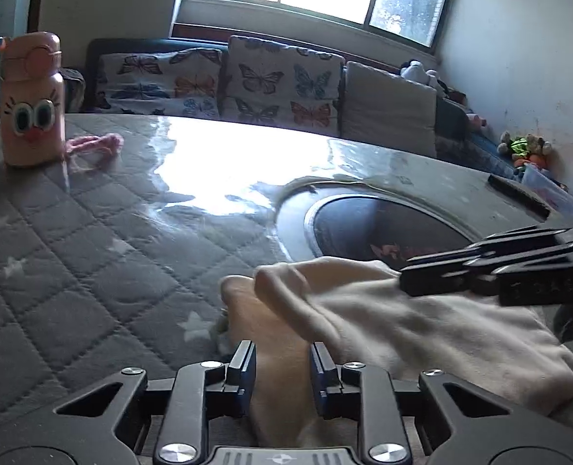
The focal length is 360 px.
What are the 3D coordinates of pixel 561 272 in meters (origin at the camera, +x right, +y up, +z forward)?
(0.137, -0.017, 0.141)

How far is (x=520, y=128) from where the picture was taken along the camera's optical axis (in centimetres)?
188.2

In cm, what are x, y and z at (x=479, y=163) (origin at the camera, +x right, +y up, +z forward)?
(118.8, 44.4, 198.0)

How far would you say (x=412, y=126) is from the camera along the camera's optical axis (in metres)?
1.92

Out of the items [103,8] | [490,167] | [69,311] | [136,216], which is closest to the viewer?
[69,311]

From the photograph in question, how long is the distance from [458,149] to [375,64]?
2.895 feet

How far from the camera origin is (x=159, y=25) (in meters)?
1.62

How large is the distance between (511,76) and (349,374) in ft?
8.53

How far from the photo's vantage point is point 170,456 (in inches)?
2.19

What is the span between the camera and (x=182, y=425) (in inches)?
2.63

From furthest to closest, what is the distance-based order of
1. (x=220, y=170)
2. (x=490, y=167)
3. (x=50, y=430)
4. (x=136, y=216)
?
(x=490, y=167) → (x=220, y=170) → (x=136, y=216) → (x=50, y=430)

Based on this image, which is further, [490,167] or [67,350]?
[490,167]

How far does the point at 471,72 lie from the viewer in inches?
90.50

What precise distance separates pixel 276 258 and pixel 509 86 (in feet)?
8.05

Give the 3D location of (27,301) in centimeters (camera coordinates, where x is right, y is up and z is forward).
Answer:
(-16.9, -4.1, 18.8)

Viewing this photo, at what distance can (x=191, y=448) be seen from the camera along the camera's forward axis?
2.33 inches

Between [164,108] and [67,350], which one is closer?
[67,350]

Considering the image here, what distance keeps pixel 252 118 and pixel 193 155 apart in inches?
53.21

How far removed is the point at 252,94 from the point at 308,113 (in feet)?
0.97

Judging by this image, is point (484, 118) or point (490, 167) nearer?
point (490, 167)

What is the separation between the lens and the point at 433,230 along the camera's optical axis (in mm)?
413

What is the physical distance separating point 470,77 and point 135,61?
2.28 m

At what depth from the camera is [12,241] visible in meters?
0.23
